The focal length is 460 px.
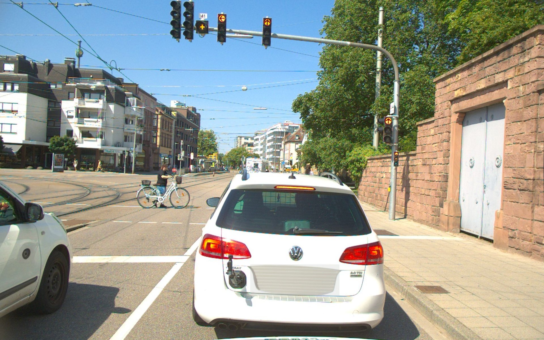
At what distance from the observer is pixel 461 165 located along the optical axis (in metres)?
11.6

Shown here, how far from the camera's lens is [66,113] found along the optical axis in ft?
229

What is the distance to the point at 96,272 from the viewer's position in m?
6.43

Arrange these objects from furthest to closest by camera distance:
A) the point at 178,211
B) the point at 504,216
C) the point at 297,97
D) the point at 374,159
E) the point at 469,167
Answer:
1. the point at 297,97
2. the point at 374,159
3. the point at 178,211
4. the point at 469,167
5. the point at 504,216

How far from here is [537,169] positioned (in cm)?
795

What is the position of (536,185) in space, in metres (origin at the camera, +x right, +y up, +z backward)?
(4.53, -0.31, -7.98)

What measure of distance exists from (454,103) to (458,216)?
2.73 meters

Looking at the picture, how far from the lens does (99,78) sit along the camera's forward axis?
7279 cm

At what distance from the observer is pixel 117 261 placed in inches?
283

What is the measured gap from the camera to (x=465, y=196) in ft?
37.3

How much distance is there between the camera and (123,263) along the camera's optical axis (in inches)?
273

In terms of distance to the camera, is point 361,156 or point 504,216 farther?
point 361,156

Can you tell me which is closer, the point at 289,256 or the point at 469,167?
the point at 289,256

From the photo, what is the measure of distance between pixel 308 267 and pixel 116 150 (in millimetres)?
71012

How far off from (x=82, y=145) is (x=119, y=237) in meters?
64.0

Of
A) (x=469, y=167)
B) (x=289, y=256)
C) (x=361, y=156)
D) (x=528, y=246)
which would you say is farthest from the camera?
(x=361, y=156)

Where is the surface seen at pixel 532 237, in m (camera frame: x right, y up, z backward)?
(4.48, -1.17, -7.99)

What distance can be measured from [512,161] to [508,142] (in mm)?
416

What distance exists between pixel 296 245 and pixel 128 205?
14494 millimetres

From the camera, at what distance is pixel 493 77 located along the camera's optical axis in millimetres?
9621

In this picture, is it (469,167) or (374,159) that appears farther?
(374,159)

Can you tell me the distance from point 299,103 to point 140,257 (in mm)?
21431

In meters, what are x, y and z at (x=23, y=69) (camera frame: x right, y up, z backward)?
(-37.53, 13.87, -67.96)
